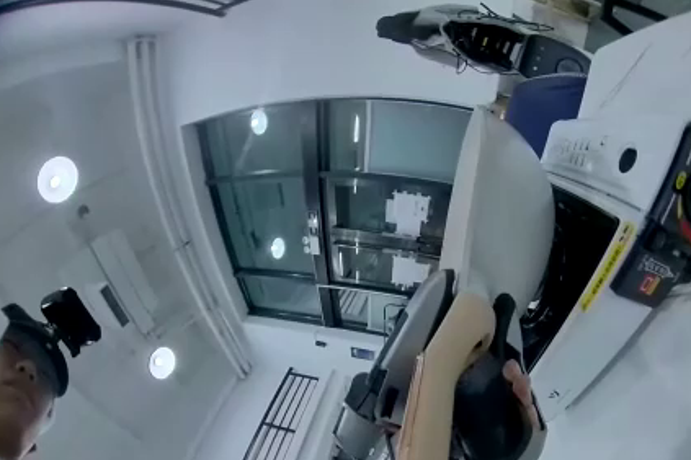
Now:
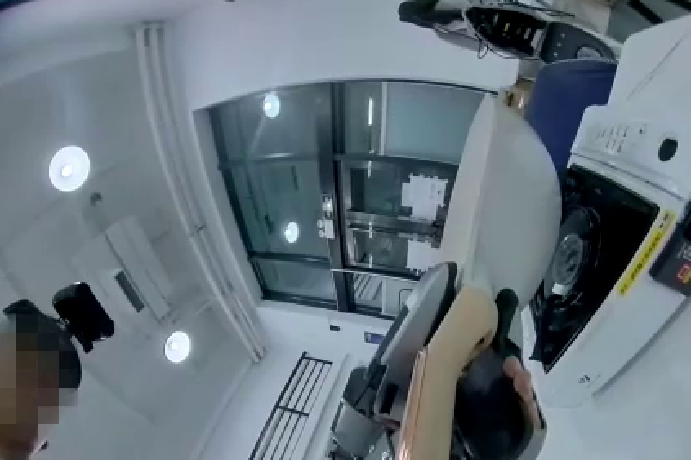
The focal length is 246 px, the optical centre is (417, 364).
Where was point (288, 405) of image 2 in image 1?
[274, 421]
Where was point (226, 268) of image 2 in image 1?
[212, 283]
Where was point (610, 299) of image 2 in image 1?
[573, 314]
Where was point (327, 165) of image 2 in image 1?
[313, 182]
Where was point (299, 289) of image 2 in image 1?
[285, 305]
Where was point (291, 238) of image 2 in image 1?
[277, 254]
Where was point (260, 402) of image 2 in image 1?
[246, 418]
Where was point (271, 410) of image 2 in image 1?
[257, 427]
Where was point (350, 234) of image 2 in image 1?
[336, 250]
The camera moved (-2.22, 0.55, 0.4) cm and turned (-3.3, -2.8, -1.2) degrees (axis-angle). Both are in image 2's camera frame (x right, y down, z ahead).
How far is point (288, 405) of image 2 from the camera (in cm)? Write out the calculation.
In image 1: (274, 421)
Lens distortion: too large to triangulate
Depth ≈ 433.7 cm
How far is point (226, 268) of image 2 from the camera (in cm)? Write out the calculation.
In image 1: (212, 283)
Lens distortion: too large to triangulate
Depth ≈ 348.3 cm
